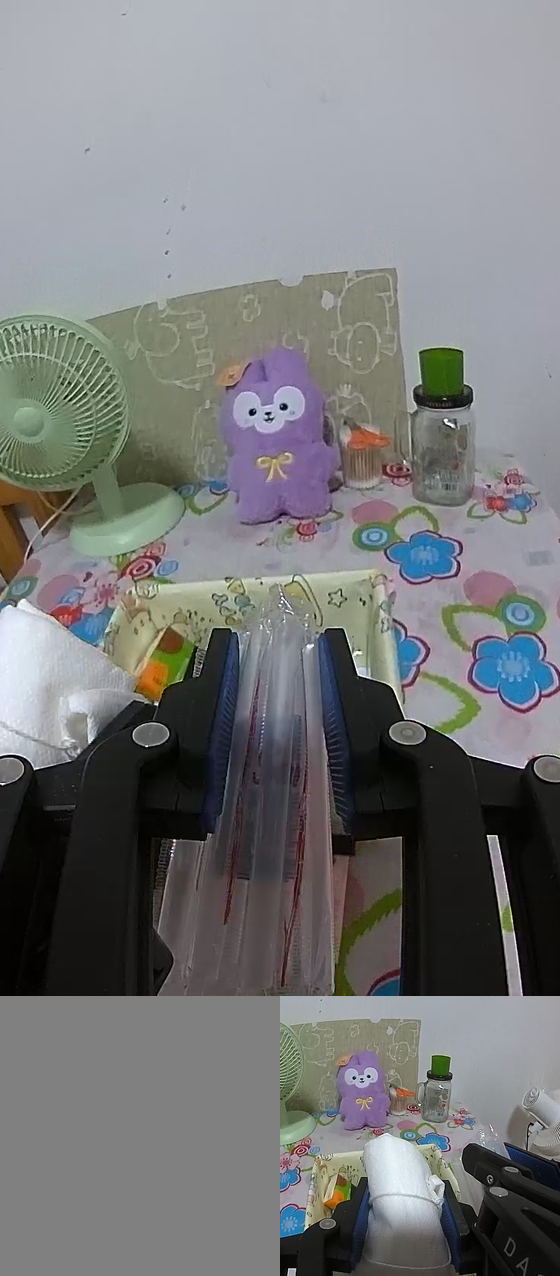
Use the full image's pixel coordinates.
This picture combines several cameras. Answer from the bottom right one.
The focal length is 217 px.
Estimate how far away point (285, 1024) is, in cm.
51.5
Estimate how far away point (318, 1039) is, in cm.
56.6
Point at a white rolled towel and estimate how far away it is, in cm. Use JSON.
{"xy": [401, 1198], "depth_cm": 8.4}
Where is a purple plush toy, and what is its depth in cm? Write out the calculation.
Position in the image: (362, 1090)
Edge pixels: (338, 1093), (386, 1087)
Span in the image = √((386 − 338)² + (1093 − 1087)²) = 48 px
Physical span ≈ 13.3 cm
Distance = focal length × physical span ÷ span in the image = 217 × 13.3 ÷ 48 = 60.1 cm
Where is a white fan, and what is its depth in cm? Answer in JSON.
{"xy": [555, 1121], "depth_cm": 67.1}
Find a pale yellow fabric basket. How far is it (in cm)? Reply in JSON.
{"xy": [437, 1154], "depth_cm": 33.0}
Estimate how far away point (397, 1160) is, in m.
0.096
